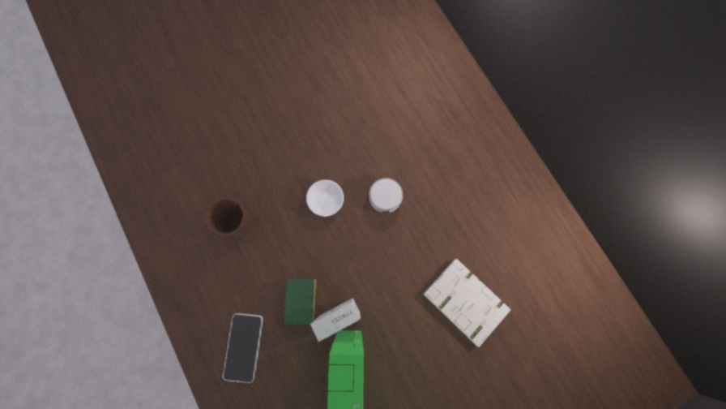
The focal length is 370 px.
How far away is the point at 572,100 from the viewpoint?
2.640ft

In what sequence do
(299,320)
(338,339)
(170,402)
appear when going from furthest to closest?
(170,402) > (299,320) > (338,339)

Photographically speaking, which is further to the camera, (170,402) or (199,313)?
(170,402)

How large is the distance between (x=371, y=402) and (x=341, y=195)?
497 mm

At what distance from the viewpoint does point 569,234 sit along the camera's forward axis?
3.164 feet

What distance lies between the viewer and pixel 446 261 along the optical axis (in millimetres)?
945

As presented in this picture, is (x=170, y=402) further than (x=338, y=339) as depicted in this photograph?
Yes

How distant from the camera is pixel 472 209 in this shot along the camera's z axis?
0.973 meters

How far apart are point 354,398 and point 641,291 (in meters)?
0.753

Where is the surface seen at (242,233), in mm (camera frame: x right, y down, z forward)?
(-293, 70, 910)

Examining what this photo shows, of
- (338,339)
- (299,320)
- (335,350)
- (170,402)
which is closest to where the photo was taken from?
(335,350)

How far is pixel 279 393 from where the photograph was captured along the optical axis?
2.871ft

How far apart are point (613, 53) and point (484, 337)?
2.119 feet

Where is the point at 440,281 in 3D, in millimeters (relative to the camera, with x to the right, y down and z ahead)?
(190, 188, 917)

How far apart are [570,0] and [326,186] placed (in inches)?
25.29

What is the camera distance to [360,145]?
100.4 centimetres

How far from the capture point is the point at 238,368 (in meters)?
0.877

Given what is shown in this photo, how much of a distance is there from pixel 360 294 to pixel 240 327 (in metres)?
0.299

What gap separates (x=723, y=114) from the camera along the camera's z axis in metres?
0.552

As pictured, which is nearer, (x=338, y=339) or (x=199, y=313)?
(x=338, y=339)

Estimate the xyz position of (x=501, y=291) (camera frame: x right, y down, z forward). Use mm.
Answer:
(346, 217, 932)

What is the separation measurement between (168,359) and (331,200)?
3.780 ft

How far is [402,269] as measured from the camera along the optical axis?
0.939 meters
